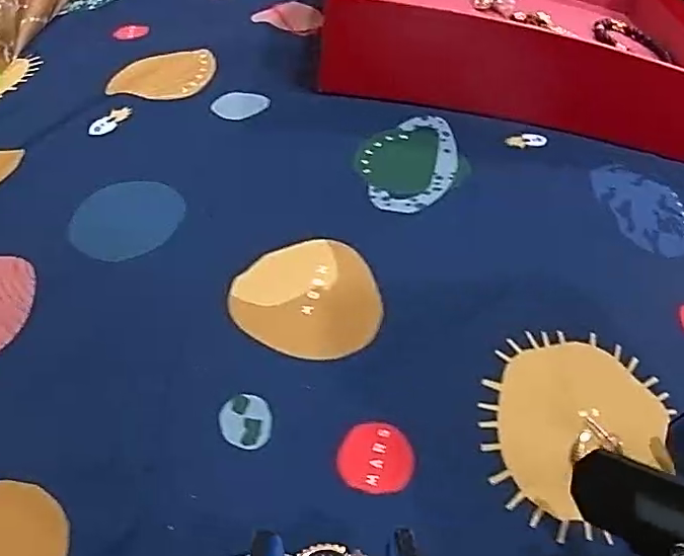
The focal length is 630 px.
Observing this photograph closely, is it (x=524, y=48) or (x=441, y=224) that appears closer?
(x=441, y=224)

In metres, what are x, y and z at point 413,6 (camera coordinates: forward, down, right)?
(0.239, -0.113, 0.029)

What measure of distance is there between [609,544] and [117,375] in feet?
0.459

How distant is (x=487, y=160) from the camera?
0.826 ft

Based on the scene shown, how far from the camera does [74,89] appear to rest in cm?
27.0

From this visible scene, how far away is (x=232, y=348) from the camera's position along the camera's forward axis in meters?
0.171

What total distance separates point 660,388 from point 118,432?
6.44 inches

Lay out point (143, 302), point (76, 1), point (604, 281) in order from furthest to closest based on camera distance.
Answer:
1. point (76, 1)
2. point (604, 281)
3. point (143, 302)

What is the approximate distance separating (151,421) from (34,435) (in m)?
0.032

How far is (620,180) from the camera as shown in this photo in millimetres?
255

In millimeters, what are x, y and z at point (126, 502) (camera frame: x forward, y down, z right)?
(135, 52, -52)

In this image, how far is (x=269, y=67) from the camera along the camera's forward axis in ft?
0.953

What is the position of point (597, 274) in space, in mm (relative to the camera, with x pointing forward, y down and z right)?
(212, -3, 92)

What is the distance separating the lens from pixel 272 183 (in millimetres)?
225

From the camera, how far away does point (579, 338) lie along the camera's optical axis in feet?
0.623

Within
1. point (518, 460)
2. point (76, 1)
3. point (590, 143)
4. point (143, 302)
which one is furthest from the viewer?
point (76, 1)

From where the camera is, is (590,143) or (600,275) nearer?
(600,275)

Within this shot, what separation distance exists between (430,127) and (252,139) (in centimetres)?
7.6

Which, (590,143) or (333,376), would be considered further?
(590,143)

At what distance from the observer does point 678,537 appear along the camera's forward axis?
0.333 ft

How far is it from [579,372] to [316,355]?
0.081m

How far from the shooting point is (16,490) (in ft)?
0.436

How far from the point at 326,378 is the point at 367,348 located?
0.016 m
